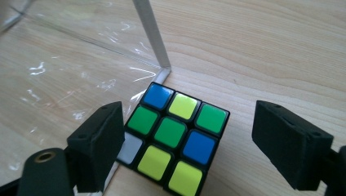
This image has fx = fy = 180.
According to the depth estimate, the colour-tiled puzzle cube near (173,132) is 12.1 cm from the camera.
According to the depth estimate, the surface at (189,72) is 19.6 cm from the camera.
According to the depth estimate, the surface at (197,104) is 12.7 cm from the camera.
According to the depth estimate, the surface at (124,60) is 20.8 cm from the camera.
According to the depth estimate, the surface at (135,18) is 23.9 cm from the camera.
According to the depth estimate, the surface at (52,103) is 19.0 cm from the camera.
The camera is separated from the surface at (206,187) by 14.6 cm.
